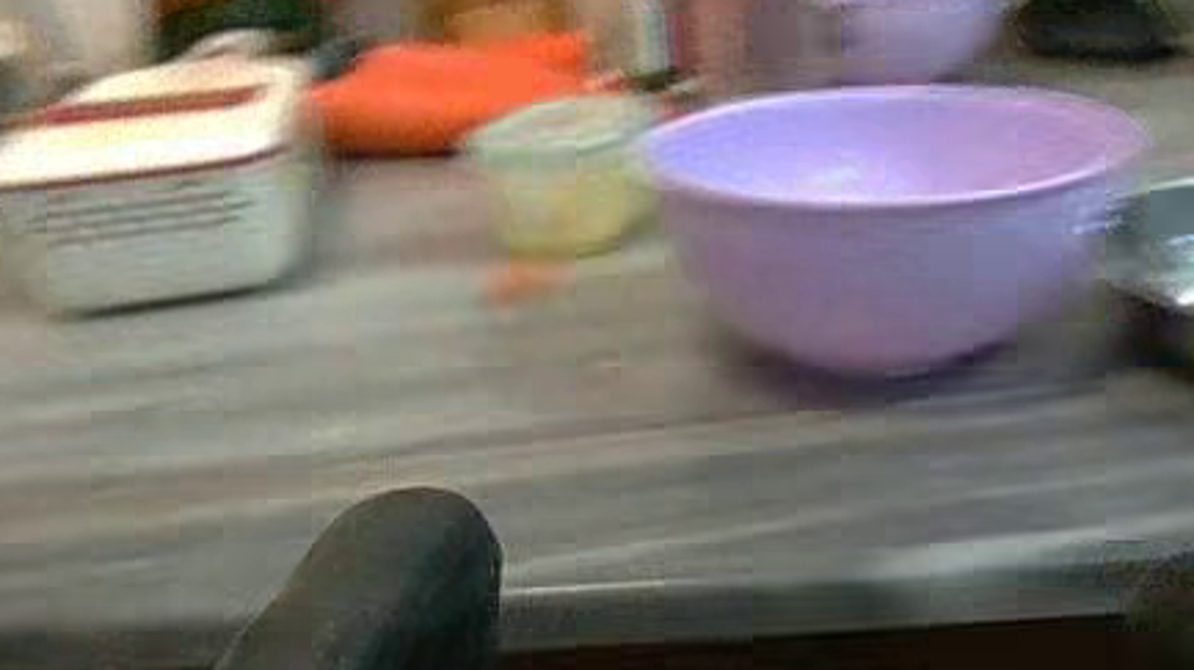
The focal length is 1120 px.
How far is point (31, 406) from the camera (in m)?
0.361
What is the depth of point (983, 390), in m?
0.326
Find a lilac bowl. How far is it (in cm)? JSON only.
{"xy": [988, 216], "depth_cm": 27.1}
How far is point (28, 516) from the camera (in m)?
0.298
